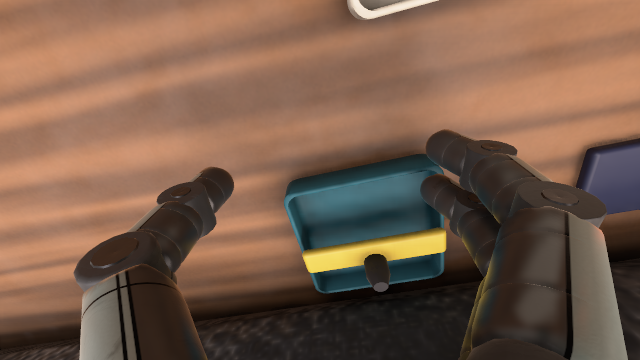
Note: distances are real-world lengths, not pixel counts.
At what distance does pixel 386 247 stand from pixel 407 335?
0.059m

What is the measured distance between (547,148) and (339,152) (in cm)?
12.4

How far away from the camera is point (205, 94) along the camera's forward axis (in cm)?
14.0

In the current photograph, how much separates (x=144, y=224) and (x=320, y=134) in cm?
9.7

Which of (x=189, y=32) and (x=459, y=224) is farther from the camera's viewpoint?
(x=189, y=32)

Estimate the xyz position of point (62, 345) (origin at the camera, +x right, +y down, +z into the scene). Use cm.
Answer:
(-22.7, 14.6, 22.8)

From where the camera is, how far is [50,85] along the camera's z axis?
0.454ft

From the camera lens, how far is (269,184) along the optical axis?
16.9 cm

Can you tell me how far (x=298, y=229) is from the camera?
0.164 metres

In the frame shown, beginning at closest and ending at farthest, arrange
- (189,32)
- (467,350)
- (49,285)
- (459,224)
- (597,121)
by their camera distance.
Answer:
(467,350)
(459,224)
(189,32)
(597,121)
(49,285)

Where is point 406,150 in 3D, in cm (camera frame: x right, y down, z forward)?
(5.2, -1.8, 15.6)

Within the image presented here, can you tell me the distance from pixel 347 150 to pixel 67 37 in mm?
153

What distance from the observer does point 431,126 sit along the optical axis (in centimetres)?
14.8

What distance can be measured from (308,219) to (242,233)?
0.169 ft

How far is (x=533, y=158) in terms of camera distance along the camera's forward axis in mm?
158

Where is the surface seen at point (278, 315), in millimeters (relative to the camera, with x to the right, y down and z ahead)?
(-32, 106, 203)

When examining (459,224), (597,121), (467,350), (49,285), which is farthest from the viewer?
(49,285)

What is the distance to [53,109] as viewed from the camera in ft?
0.476

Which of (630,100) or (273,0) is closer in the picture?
(273,0)

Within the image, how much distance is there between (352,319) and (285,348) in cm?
4.8

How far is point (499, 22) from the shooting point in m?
0.122

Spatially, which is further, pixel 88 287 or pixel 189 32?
pixel 189 32

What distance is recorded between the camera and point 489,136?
15.1 centimetres
